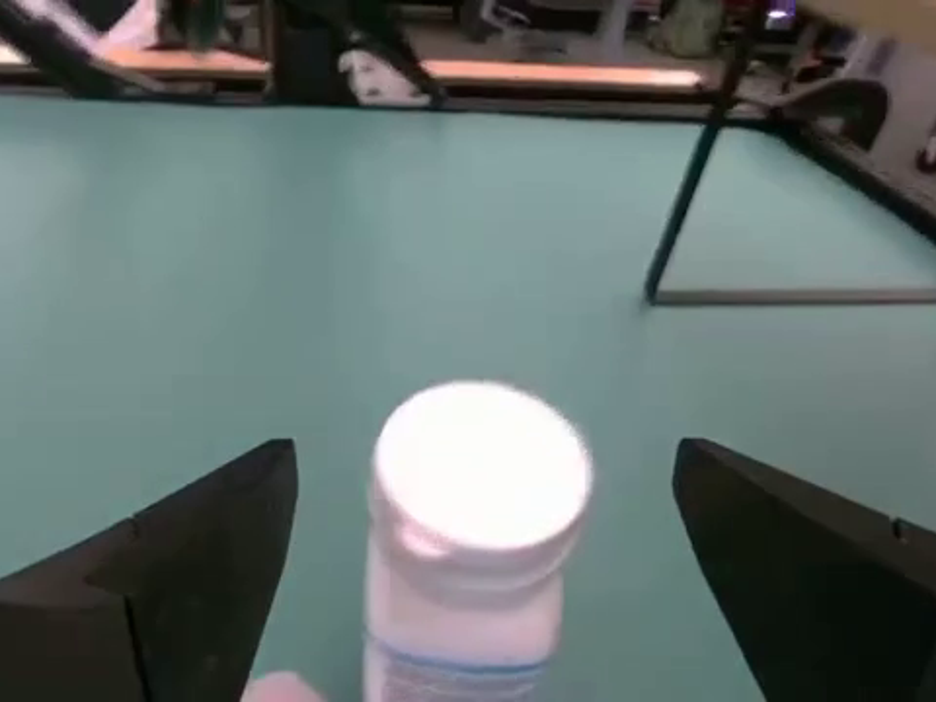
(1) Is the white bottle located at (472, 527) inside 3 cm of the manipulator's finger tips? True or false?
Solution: True.
